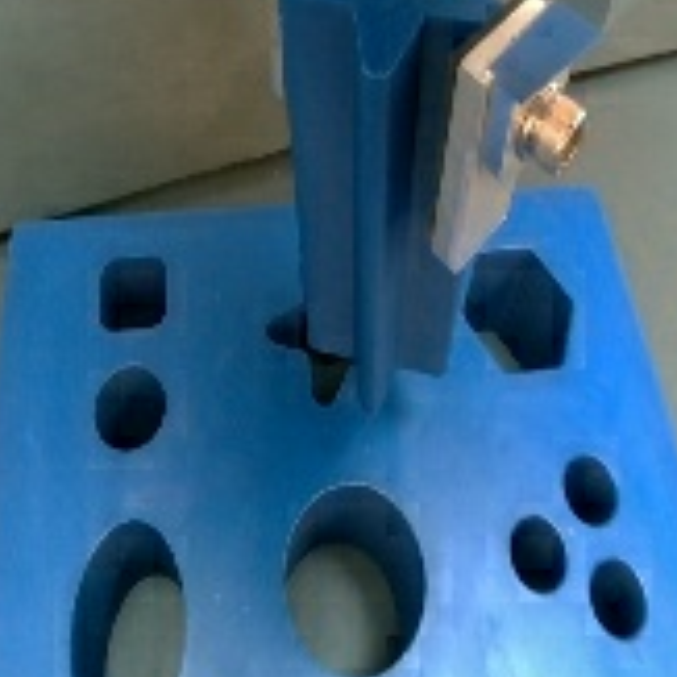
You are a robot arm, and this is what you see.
Is it the spot at pixel (168, 355) or the spot at pixel (429, 2) that's farther from the camera? Answer: spot at pixel (168, 355)
Which of the spot at pixel (463, 26) and the spot at pixel (72, 587) is the camera farther from? Answer: spot at pixel (72, 587)
How far away does the spot at pixel (355, 629) sit from the point where this was shot? Use centimeters. Round it. Leave out the unit. Answer: 24
The spot at pixel (168, 355) from the spot at pixel (238, 674), distance? Use centimeters. Round it. Leave out the unit. Answer: 8
Now determine: the spot at pixel (666, 280) or the spot at pixel (238, 674), which is farther from the camera? Answer: spot at pixel (666, 280)
I'd like to know the distance between the spot at pixel (72, 587) and the spot at pixel (429, 2). Use centimeters. Round it. Leave out the unit. Answer: 16
